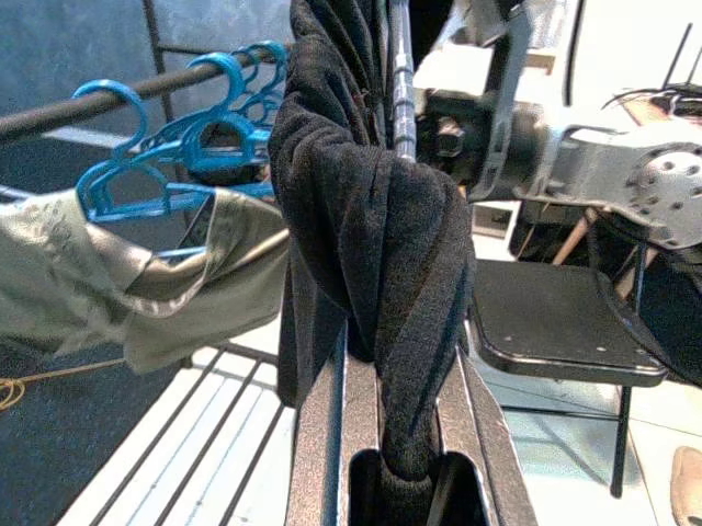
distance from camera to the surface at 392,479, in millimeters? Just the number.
64

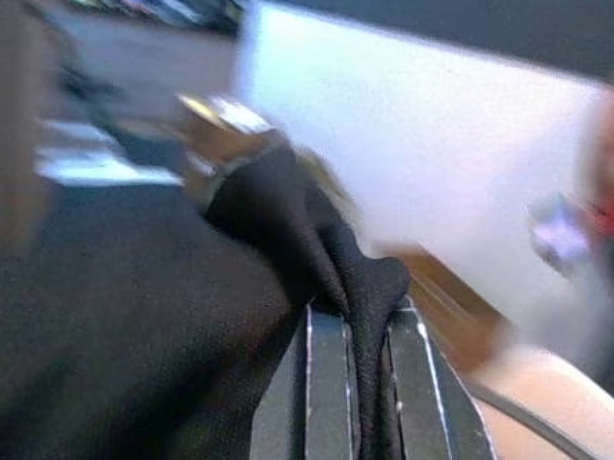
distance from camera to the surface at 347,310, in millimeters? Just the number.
88

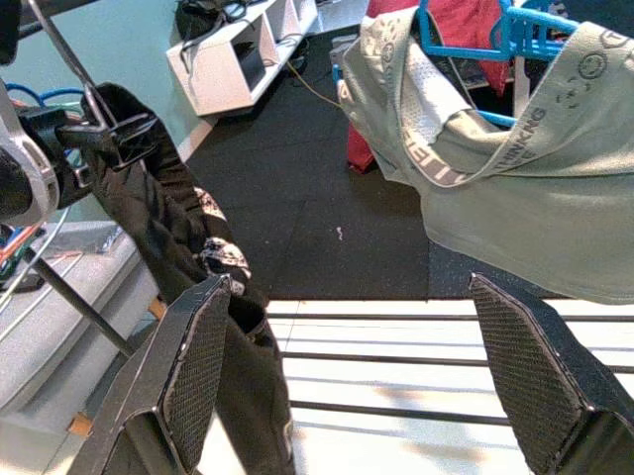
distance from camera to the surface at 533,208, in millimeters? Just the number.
270

